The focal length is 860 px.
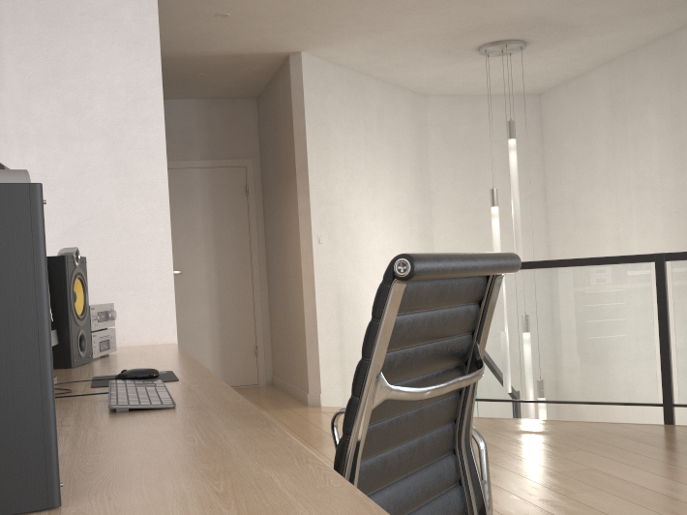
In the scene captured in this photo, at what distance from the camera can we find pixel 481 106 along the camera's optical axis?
8.67 m

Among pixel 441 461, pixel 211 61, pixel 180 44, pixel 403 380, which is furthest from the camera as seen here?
pixel 211 61

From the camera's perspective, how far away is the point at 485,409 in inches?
268

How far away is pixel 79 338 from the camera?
2536 millimetres

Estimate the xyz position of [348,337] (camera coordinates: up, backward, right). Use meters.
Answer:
(-0.64, -6.92, 0.04)

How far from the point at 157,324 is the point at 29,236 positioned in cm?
250

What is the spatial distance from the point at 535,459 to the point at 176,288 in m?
4.33

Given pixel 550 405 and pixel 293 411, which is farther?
pixel 550 405

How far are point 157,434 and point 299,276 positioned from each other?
17.8ft

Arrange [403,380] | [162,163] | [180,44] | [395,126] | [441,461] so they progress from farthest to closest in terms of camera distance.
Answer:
[395,126] > [180,44] > [162,163] > [441,461] > [403,380]

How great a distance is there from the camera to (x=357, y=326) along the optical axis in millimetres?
7054

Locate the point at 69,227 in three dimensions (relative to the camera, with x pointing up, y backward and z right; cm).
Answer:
(12, -321, -104)

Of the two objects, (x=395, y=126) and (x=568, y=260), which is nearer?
(x=568, y=260)

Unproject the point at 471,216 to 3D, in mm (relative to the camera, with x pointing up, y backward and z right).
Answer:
(404, -8601, 1263)

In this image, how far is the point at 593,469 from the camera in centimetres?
408

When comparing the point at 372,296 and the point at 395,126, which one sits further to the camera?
the point at 395,126

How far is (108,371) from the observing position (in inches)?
89.7

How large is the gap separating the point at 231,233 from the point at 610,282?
12.4 ft

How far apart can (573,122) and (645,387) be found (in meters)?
3.71

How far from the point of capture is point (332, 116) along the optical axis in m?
6.91

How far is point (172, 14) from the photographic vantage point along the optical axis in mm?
5436

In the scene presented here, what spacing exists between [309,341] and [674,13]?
3.53 m

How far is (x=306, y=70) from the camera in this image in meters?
6.61
